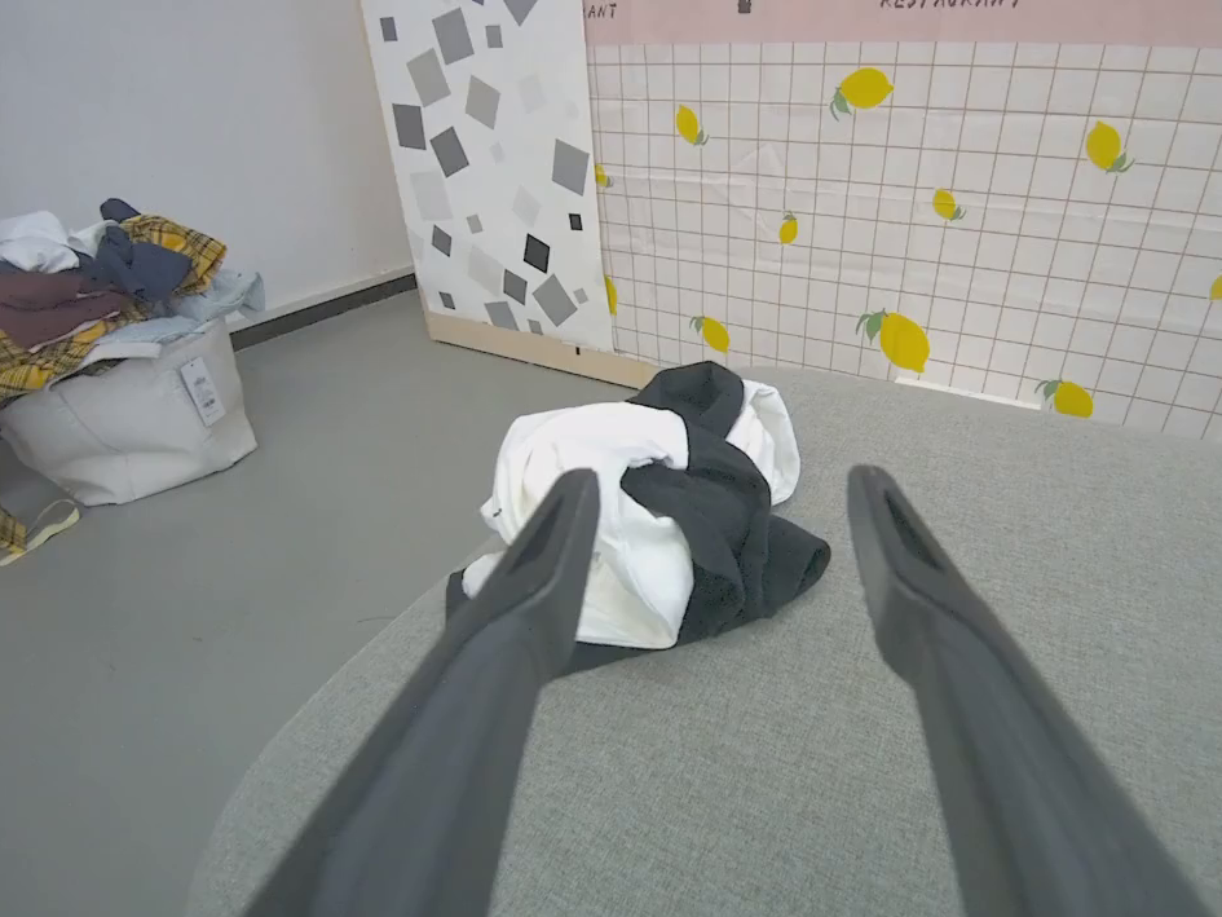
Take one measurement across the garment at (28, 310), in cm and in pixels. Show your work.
True size: about 10.6 cm
Opposite edges: (26, 348), (31, 273)
Apparent size = sqrt((31 - 26)^2 + (348 - 273)^2) = 75 px
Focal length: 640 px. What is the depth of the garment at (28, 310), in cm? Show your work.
Depth = focal length * true size / apparent size = 640 * 10.6 / 75 = 90.5 cm
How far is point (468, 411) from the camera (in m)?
1.32
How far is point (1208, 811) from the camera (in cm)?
21.2
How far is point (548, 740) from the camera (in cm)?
25.7
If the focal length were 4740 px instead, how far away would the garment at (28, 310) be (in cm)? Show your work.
Depth = focal length * true size / apparent size = 4740 * 10.6 / 75 = 669.9 cm
